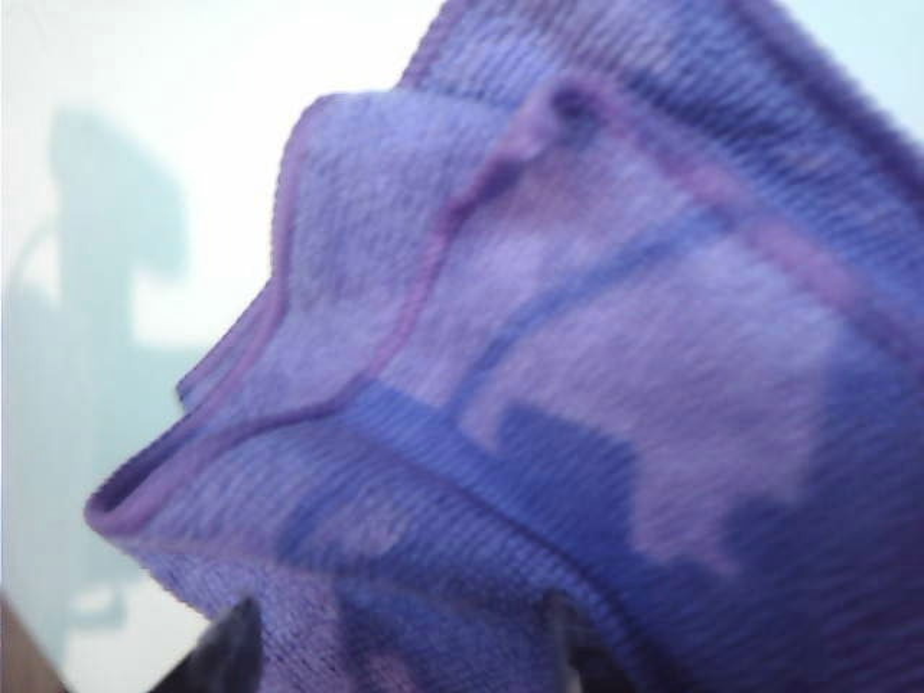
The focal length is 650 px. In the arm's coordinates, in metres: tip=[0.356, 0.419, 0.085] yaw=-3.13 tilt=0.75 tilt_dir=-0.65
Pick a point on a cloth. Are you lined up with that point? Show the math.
Cloth: pixel (579, 340)
Where the gripper would land if lowered straight down: (468, 565)
Offset right in the image ≈ 0.013 m
Offset up in the image ≈ 0.037 m
Image right, in the arm's axes = (cos(yaw), sin(yaw)) = (cos(-3.13), sin(-3.13)) = (-1.000, -0.012)
Image up, in the arm's axes = (-sin(yaw), cos(yaw)) = (0.012, -1.000)
Move = offset right * image right + offset up * image up = 0.013 * (-1.000, -0.012) + 0.037 * (0.012, -1.000) = (-0.013, -0.037) m
Goal = tip + move = (0.356, 0.419) + (-0.013, -0.037) = (0.343, 0.382) m
Distance to move = sqrt((-0.013)^2 + (-0.037)^2) = 0.039 m
Lined up (within 0.02 m)? 0.039 >= 0.02, so no
